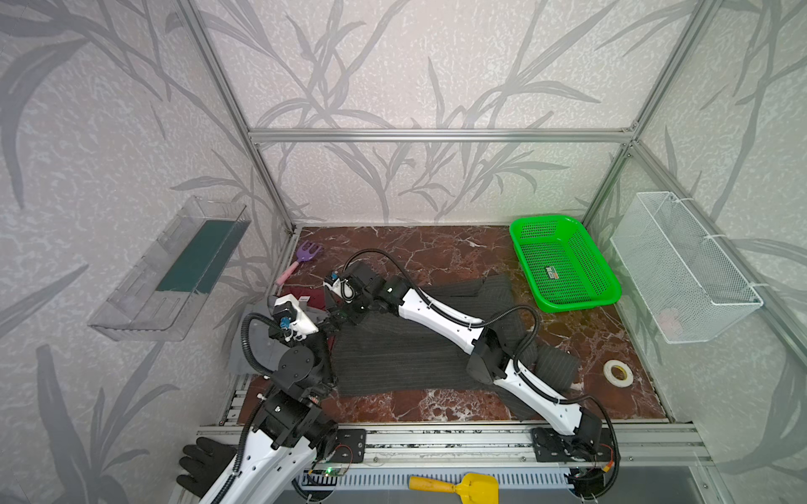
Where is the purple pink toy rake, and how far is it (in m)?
(304, 254), 1.147 m
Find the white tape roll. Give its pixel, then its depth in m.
(610, 364), 0.884 m
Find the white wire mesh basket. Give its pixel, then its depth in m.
(689, 296), 0.779 m
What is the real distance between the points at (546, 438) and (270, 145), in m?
1.170
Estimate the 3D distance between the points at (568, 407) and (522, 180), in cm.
76.7
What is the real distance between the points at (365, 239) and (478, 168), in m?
0.501
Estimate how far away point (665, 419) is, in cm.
81.4
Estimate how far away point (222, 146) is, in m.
0.882
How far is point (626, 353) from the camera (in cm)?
91.5
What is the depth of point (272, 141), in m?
0.998
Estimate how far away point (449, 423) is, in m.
0.802
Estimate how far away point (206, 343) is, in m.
0.821
